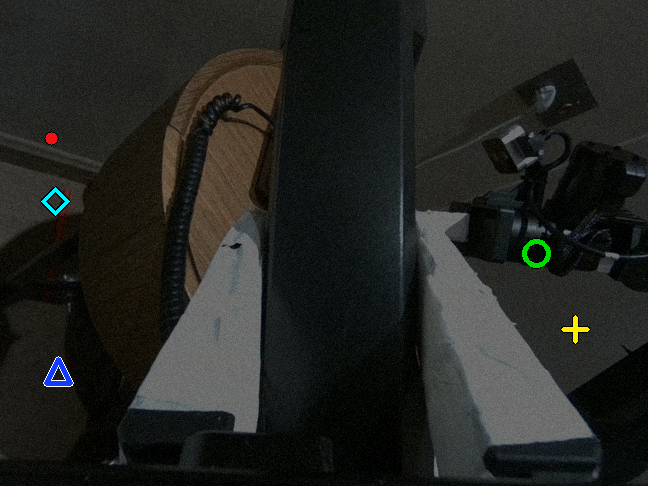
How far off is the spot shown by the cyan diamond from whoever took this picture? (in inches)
About 31.4 in
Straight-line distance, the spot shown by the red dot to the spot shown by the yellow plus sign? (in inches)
About 40.9 in
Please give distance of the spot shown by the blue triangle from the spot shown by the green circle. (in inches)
About 29.9 in
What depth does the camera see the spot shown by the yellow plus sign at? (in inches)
About 35.8 in
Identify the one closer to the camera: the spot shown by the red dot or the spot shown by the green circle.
The spot shown by the green circle
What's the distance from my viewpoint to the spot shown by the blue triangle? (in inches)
About 29.0 in
